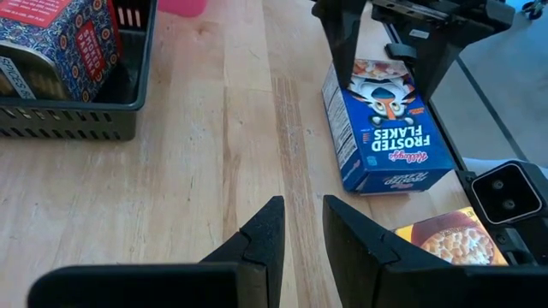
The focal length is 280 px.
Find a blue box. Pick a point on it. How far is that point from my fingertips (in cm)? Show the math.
Where the fingertips would meet: pixel (302, 205), depth ≈ 11.0 cm
Blue box: pixel (395, 158), depth ≈ 20.6 cm
Ahead = object depth - fingertip depth = 20.6 - 11.0 = 9.6 cm
Right of the fingertips ≈ 7.8 cm
Down from the fingertips ≈ -1.8 cm
Total distance = √(ahead² + right² + down²) = √(9.6² + 7.8² + (-1.8)²) = 12.5 cm
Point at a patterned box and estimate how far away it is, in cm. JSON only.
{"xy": [60, 38], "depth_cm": 15.6}
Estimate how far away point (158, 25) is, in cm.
27.6
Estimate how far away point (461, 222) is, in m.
0.188
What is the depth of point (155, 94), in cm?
23.1
